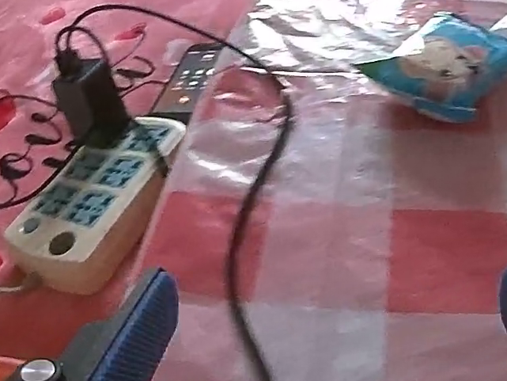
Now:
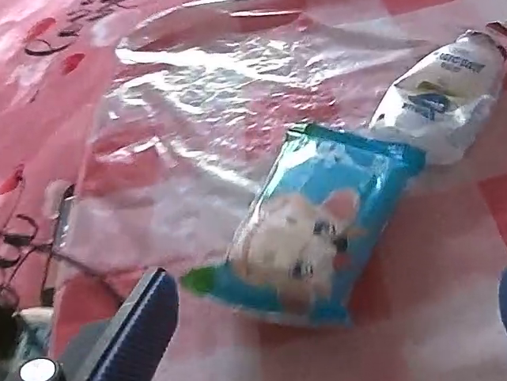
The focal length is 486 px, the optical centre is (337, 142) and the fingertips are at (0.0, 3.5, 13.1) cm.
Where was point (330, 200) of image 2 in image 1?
[469, 47]
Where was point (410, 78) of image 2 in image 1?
out of view
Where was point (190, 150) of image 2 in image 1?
[348, 13]
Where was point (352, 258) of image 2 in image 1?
[479, 83]
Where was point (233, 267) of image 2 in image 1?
[398, 64]
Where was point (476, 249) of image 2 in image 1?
out of view
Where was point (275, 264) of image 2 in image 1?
[429, 66]
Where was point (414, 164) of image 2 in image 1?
out of view
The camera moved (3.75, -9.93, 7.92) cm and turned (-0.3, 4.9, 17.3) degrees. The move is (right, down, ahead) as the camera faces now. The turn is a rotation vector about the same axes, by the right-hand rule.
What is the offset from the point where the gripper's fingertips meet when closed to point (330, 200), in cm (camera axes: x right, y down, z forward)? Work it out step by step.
In image 1: (469, 47)
Lens distortion: small
Without the rotation = (469, 47) rotated by (0.3, -4.9, -17.3) degrees = (392, 18)
Parallax in y = 18 − 200 = -182 px
Pixels from centre = 18 − 142 = -124 px
Depth = (focal length × move down − pixels from centre × move ahead) ÷ parallax = (486 × (-9.93) − (-124) × 7.92) ÷ (-182) = (-4825.98 − (-982.08)) ÷ (-182) = -3843.9 ÷ (-182) = 21.1 cm
Right of the camera = (x − centre x) × depth ÷ focal length = (330 − 337) × 21.1 ÷ 486 = -0.3 cm
Down from the camera = (y − centre y) × depth ÷ focal length = (200 − 142) × 21.1 ÷ 486 = 2.5 cm
From the fingertips = (right, down, depth) − fingertips = (-0.3, 2.5, 21.1) − (0.0, 3.5, 13.1) = (-0.3, -1.0, 8.0) cm
Between the fingers? no
